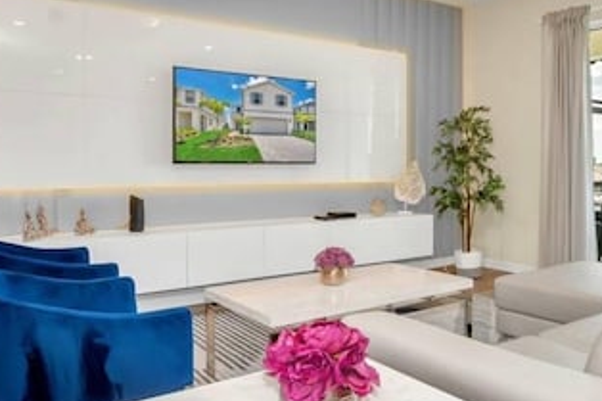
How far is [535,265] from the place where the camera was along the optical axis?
551cm

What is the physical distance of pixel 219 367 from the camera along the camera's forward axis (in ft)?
10.2

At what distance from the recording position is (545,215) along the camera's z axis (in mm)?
5222

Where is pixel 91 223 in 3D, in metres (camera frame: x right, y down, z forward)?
(-1.42, 0.15, 4.13)

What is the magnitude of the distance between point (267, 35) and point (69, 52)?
1522mm

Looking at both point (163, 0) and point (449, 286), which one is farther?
point (163, 0)

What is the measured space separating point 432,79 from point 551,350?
4132mm

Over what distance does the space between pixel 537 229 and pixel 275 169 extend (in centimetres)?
258

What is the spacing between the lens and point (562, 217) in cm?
507

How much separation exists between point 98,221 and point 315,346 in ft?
11.0

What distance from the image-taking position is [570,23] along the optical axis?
5016 millimetres

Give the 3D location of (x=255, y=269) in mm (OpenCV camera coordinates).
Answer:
(-326, 513, 4477)

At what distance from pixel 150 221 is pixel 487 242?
11.3 ft

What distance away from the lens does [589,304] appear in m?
2.74

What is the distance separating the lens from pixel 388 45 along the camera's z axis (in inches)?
213

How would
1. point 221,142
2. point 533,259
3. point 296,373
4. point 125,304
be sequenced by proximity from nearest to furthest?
point 296,373 → point 125,304 → point 221,142 → point 533,259

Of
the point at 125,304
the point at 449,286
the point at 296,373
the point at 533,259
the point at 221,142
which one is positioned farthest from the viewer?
the point at 533,259

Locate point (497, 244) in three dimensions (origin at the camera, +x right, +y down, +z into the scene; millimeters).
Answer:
(2011, 444, 5887)

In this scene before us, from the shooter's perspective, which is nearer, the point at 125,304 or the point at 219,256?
the point at 125,304

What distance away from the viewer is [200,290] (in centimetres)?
450

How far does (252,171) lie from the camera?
4.79 meters

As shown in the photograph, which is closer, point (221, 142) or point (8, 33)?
point (8, 33)

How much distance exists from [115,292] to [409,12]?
4.27m
